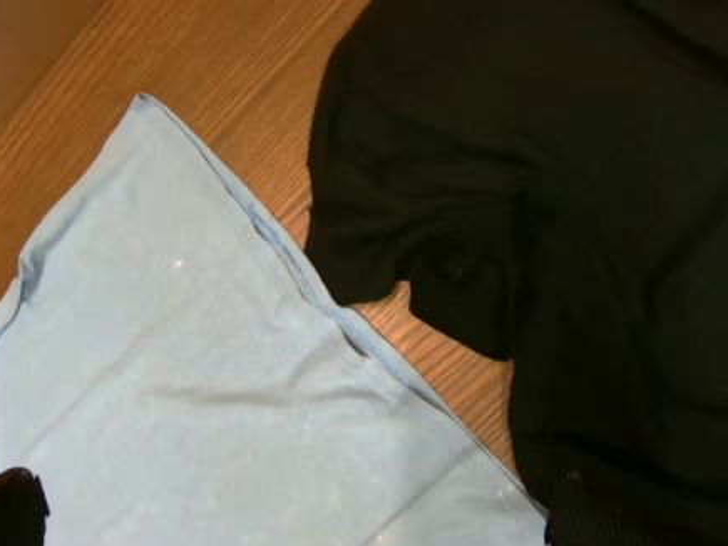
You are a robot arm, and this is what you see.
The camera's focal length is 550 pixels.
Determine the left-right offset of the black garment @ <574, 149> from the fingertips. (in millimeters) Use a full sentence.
The side offset from the fingertips to the black garment @ <574, 149> works out to 180mm right.
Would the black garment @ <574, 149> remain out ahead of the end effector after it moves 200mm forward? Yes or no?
yes
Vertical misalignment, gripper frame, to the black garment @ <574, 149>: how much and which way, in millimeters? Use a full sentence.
In the end effector frame, the vertical misalignment between the approach axis and the black garment @ <574, 149> is 13mm up.
